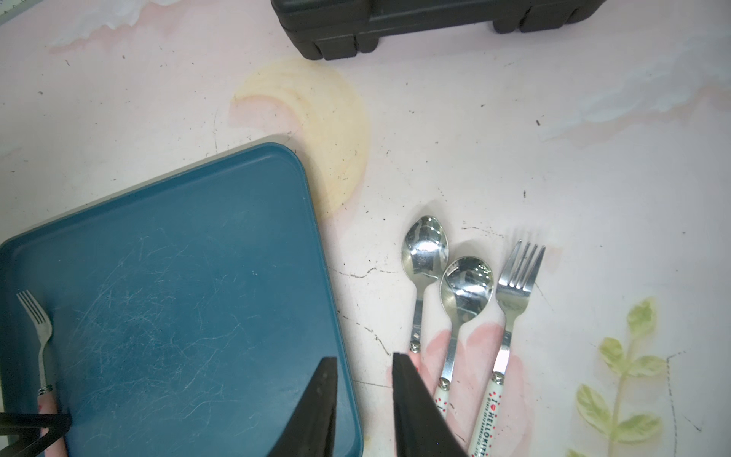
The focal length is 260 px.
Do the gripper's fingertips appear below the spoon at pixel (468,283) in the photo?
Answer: yes
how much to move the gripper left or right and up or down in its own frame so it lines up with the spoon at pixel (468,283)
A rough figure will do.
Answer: 7cm right, then 3cm down
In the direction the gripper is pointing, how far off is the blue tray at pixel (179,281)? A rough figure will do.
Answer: 13cm
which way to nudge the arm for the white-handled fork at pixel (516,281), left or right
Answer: right
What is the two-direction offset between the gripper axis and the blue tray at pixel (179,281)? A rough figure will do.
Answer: 18cm left, then 7cm down
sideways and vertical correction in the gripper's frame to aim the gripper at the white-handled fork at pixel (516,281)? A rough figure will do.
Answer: 12cm right, then 4cm down
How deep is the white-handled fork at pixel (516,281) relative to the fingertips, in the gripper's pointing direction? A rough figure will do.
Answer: 10cm
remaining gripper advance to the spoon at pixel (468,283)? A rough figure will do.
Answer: 8cm
